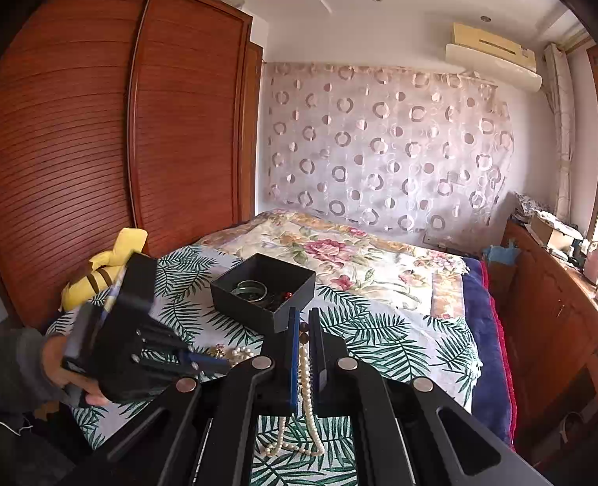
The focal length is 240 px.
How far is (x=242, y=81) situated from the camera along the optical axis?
121.6 centimetres

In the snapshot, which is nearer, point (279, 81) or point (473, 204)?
point (473, 204)

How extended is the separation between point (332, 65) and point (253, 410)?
7.895 feet

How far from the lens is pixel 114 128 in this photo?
27.20 inches

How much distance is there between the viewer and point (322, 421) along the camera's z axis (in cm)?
21.7

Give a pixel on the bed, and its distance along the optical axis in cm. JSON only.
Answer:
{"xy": [383, 344], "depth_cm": 32.8}

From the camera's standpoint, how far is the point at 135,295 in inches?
5.12

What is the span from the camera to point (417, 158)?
1.764 metres

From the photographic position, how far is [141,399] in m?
0.133

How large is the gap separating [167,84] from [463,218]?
2.243m

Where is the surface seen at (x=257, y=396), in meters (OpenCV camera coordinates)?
(-0.014, 0.049, 0.066)

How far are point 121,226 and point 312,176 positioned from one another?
174.6 centimetres

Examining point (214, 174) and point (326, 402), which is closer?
point (326, 402)

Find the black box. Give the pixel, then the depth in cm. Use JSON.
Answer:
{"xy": [263, 289], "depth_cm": 42.1}

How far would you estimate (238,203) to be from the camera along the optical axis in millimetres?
1559

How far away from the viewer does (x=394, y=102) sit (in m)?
1.667

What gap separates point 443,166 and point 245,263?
1.912 meters

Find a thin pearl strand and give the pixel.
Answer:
(305, 399)

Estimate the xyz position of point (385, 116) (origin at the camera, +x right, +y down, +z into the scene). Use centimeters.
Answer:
(72.3, -108.2, 174.8)

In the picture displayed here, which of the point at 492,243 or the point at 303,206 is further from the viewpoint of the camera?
the point at 303,206
